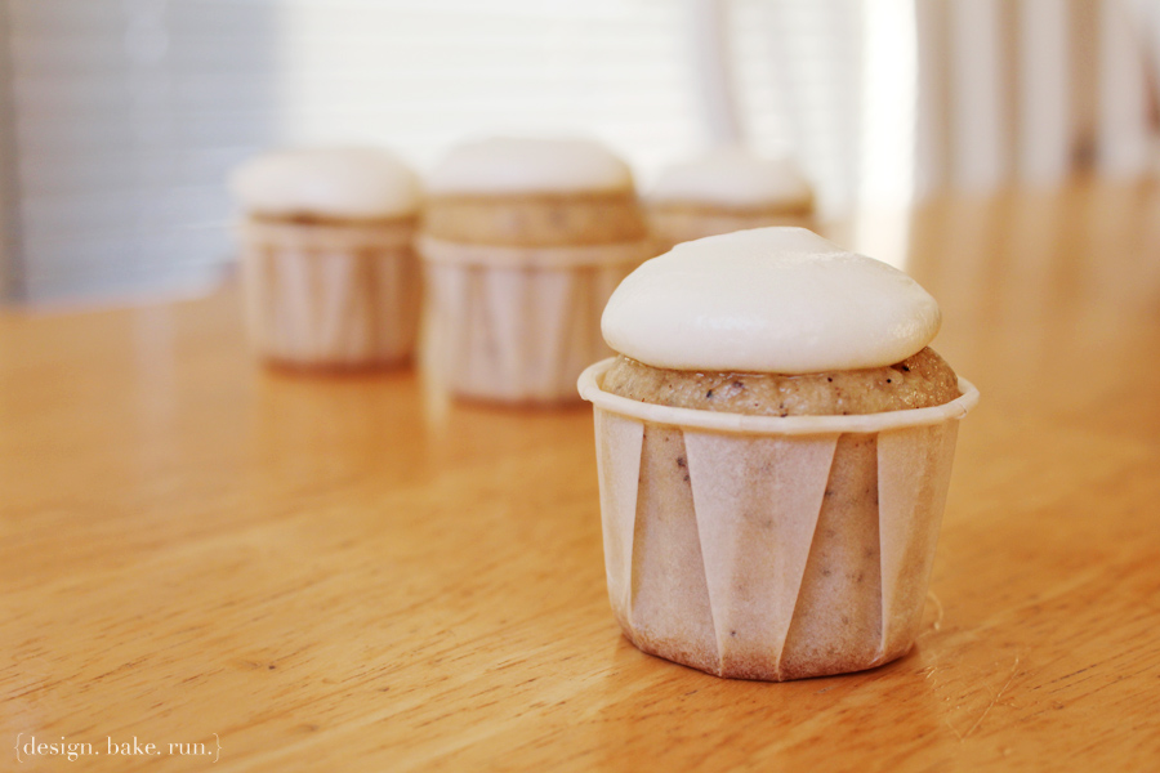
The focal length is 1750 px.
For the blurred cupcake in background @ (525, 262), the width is 7.0 cm.
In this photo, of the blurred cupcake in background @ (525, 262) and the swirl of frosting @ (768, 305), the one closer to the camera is the swirl of frosting.
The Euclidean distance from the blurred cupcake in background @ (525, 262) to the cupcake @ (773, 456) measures 19.6 cm.
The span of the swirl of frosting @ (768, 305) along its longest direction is 5.1 cm.
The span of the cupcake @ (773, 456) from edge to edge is 5.6 cm.
